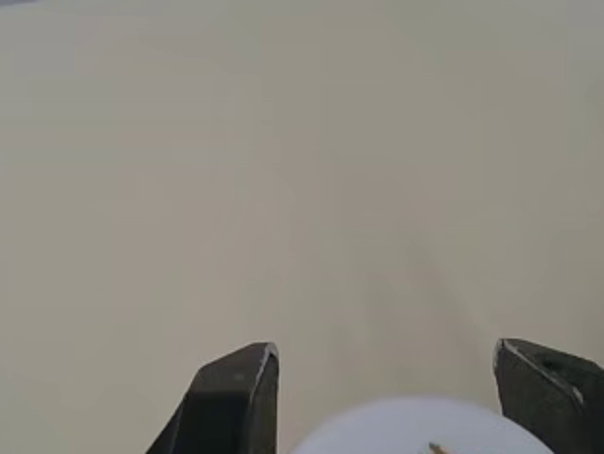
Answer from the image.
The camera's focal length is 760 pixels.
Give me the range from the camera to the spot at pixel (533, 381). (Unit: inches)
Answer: Approx. 3.4 in
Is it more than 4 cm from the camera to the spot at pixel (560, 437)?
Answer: Yes
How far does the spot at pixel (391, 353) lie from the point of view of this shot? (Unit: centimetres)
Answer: Approx. 26.8 cm
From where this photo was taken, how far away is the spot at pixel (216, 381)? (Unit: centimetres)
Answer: Approx. 8.2 cm
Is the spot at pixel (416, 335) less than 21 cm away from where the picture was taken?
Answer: No
